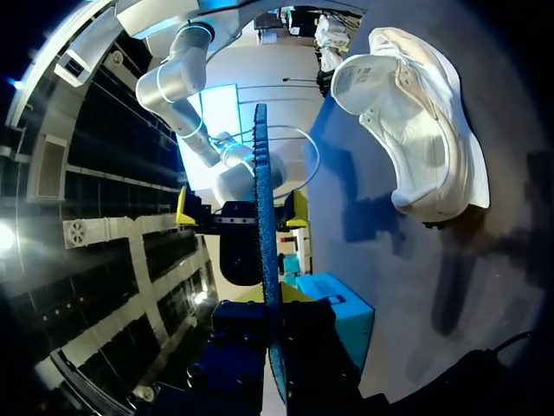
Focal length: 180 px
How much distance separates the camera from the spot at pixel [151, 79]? 0.28 metres
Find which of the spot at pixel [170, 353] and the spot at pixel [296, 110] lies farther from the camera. The spot at pixel [170, 353]
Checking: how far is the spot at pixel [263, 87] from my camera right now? 2.00 metres
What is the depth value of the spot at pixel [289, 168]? 2.16 metres
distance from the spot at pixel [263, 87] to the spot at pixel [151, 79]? 2.17 metres
